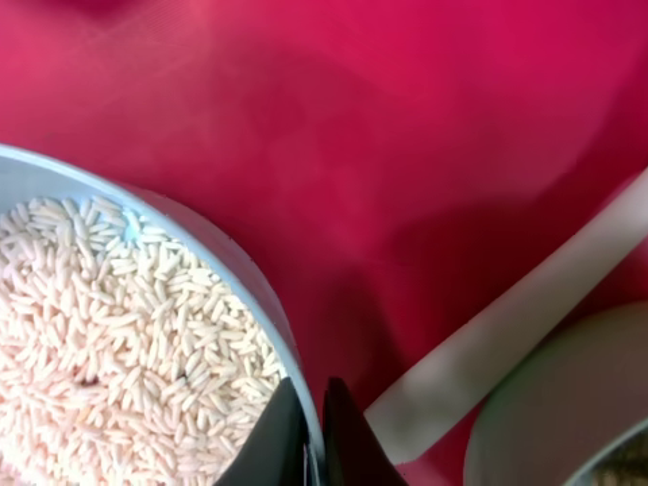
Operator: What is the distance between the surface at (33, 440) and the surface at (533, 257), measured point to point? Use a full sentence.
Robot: A string stretched from the surface at (33, 440) to the surface at (533, 257) would measure 13.1 centimetres.
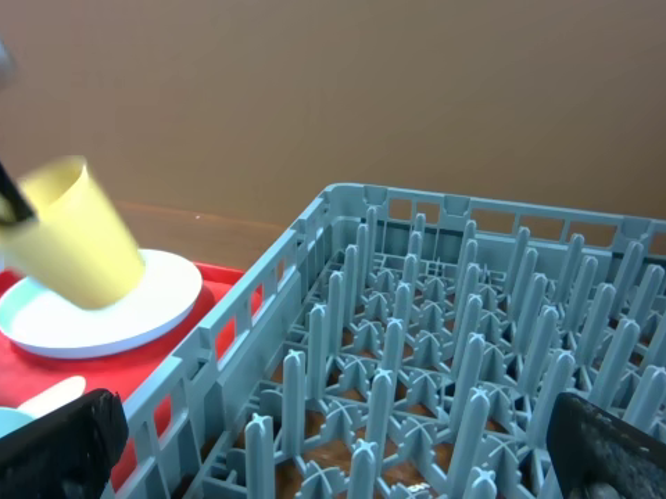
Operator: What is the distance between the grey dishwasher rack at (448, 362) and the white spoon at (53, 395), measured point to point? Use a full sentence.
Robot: A string stretched from the grey dishwasher rack at (448, 362) to the white spoon at (53, 395) would measure 31.1 centimetres.
